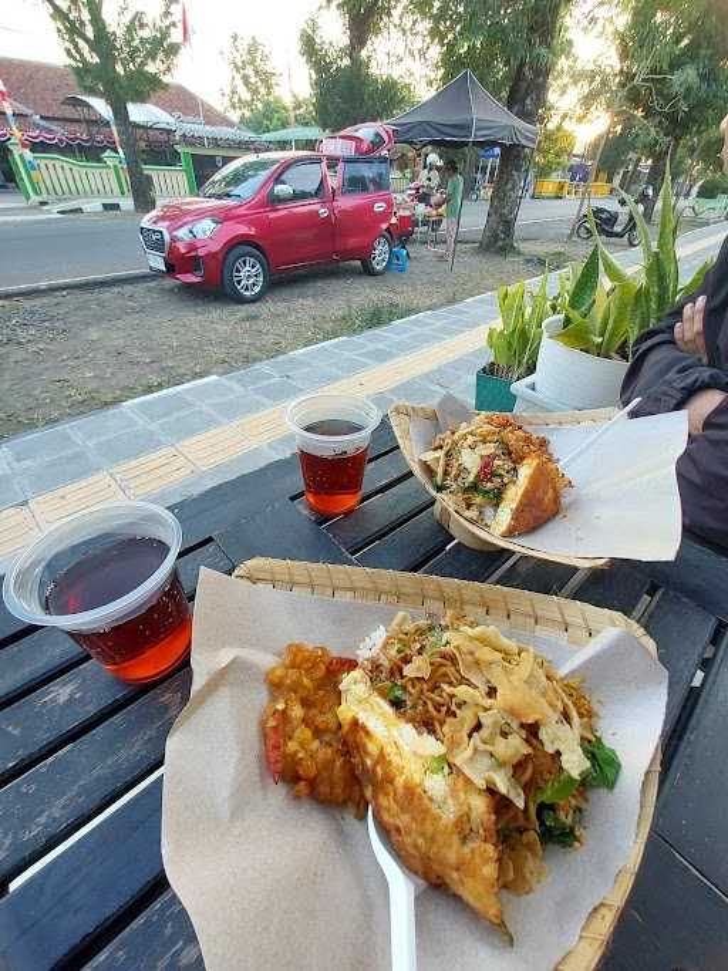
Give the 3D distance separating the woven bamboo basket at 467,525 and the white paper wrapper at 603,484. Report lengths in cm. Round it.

Close to 13 centimeters.

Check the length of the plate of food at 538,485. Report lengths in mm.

About 212 millimeters, I think.

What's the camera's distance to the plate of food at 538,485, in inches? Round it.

Its depth is about 16 inches.

